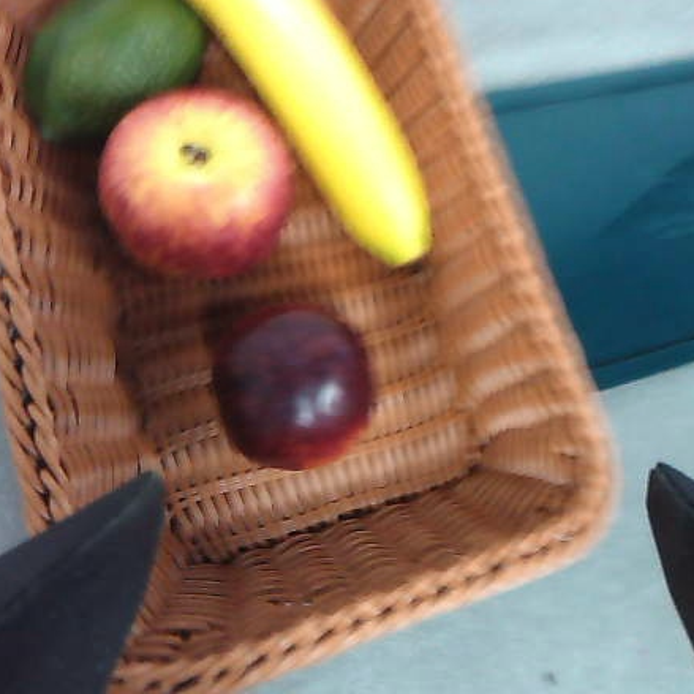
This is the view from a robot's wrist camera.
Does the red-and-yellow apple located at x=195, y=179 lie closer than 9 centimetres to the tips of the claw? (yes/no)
no
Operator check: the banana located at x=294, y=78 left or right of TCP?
left
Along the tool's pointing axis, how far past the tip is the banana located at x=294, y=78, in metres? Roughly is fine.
about 0.19 metres
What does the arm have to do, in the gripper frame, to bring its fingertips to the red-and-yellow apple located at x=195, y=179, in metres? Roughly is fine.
0.07 metres left / 0.03 metres up / 0.14 metres forward
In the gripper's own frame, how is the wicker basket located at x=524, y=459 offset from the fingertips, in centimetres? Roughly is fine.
5 centimetres right / 8 centimetres down / 15 centimetres forward
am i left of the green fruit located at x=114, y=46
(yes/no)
no
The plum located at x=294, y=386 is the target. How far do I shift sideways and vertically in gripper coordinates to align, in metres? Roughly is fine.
0.04 metres left / 0.04 metres down
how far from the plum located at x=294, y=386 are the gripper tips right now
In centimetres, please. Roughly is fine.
about 13 centimetres
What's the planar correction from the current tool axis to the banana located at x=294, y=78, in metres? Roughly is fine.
0.05 metres left / 0.06 metres up
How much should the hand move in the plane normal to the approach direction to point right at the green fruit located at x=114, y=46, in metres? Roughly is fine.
0.11 metres left / 0.07 metres up
